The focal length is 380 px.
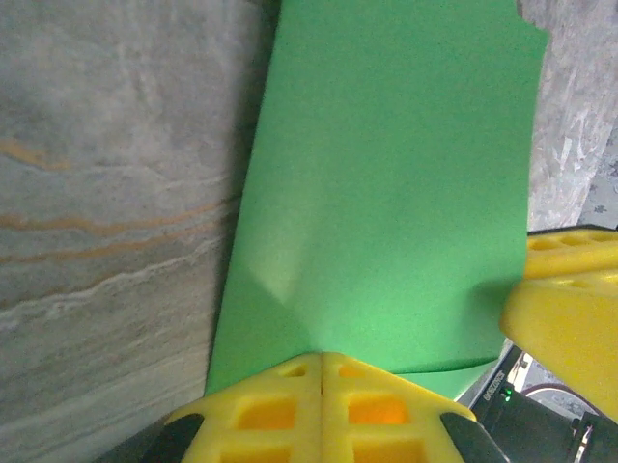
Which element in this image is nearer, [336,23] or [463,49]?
[336,23]

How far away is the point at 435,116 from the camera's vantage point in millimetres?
88

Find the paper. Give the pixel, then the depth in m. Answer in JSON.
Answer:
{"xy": [386, 193], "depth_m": 0.085}

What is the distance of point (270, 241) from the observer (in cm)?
6.7

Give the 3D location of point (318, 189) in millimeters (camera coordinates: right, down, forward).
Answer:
(1, -8, 70)

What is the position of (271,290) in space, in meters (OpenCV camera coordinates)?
(-0.008, 0.011, 0.071)

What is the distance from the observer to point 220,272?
2.46 inches

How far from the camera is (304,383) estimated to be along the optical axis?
0.073 m

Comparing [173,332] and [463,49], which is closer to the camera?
[173,332]

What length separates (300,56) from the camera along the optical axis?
0.193 ft

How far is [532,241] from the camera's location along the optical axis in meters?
0.131

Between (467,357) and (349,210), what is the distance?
0.080 metres

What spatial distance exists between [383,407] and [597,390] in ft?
0.183

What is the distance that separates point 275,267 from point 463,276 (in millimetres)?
65

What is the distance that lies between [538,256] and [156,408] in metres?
0.116

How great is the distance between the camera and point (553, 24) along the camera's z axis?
0.148 metres

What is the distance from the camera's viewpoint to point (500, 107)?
0.334 ft

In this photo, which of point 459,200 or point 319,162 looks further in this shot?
point 459,200
